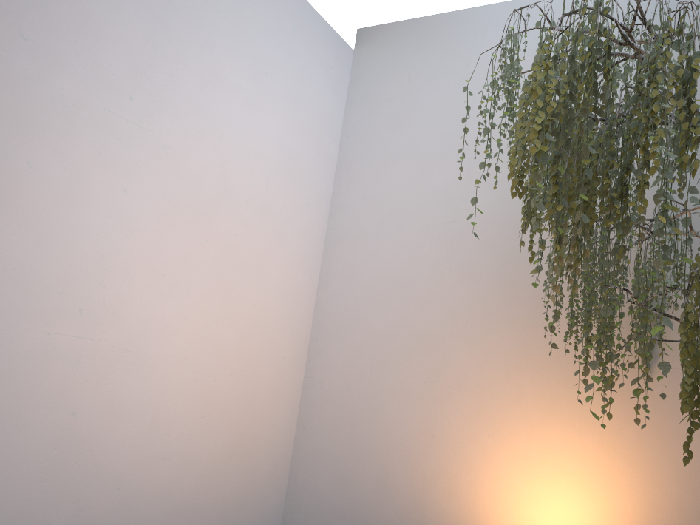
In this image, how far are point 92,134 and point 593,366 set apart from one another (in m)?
2.10

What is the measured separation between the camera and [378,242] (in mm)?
3650

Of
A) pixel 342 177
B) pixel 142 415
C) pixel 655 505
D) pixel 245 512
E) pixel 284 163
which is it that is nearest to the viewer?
pixel 655 505

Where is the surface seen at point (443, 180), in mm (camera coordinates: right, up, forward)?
(509, 467, 3533)

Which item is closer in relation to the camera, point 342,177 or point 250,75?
point 250,75

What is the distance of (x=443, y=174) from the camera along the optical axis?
3.54 meters

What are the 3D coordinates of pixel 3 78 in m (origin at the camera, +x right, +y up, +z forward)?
(-1.11, 0.60, 2.48)

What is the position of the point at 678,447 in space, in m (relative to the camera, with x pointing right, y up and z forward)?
(1.43, -0.81, 2.44)

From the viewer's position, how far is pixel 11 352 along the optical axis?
8.02 ft

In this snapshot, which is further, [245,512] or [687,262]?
[245,512]

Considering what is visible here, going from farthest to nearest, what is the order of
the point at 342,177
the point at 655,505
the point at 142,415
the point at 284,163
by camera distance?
the point at 342,177, the point at 284,163, the point at 142,415, the point at 655,505

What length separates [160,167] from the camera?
9.72ft

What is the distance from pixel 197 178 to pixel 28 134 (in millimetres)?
713

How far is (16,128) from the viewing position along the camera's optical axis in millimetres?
2504

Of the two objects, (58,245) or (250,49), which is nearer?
(58,245)

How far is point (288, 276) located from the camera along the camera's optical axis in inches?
142

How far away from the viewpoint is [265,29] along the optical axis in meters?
3.53

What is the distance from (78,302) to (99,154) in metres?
0.57

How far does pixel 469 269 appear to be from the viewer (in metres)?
3.27

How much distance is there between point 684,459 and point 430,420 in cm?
185

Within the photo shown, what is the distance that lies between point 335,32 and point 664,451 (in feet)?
10.1

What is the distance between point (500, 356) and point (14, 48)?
2247mm

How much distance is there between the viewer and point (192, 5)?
3145mm
